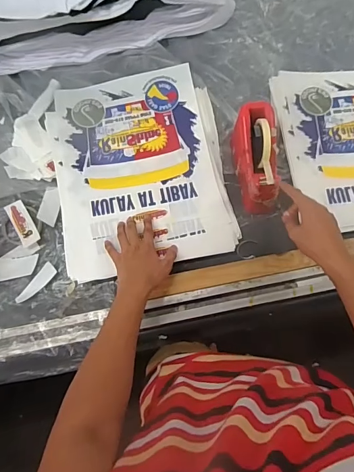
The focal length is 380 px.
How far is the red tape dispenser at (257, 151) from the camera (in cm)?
77.4
